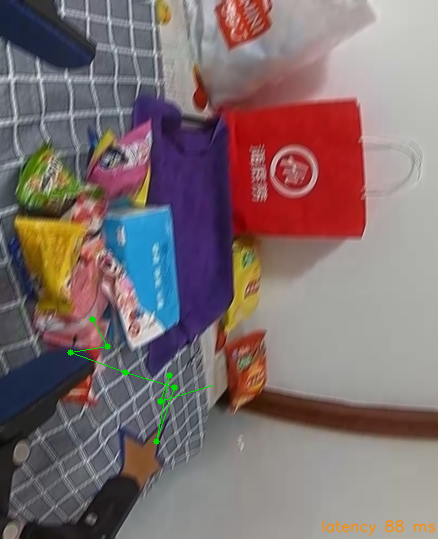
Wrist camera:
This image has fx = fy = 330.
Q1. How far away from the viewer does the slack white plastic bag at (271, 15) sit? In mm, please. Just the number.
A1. 403

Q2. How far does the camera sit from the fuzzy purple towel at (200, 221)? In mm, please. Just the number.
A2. 567

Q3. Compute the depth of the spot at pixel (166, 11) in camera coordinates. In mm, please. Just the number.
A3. 414

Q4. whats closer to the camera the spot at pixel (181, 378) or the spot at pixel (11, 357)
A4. spot at pixel (11, 357)

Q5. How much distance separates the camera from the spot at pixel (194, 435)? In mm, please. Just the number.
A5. 653

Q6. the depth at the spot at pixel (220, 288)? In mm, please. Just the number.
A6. 633

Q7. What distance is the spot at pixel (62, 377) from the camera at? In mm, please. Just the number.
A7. 88

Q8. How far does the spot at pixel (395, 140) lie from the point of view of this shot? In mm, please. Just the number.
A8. 524

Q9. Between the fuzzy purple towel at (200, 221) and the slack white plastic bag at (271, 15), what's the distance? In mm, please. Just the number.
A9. 366

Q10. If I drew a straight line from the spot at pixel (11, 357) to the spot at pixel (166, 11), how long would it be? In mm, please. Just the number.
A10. 541

